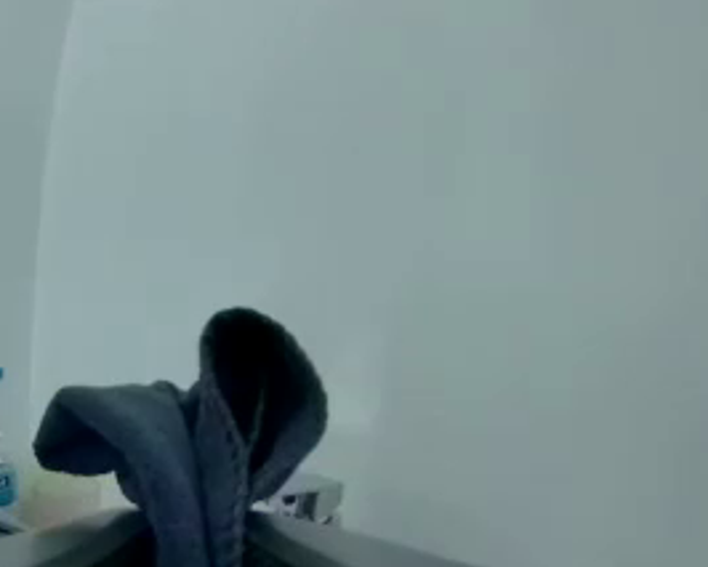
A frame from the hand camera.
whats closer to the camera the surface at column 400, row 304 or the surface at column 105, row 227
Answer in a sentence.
Of the surface at column 105, row 227 and the surface at column 400, row 304, the one nearer the lens is the surface at column 400, row 304.
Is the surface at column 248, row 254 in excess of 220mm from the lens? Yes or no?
yes
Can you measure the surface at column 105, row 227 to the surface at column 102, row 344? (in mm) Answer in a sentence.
Taking depth into account, the surface at column 105, row 227 and the surface at column 102, row 344 are 161mm apart.
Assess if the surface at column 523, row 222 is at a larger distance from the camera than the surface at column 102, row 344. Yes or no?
no
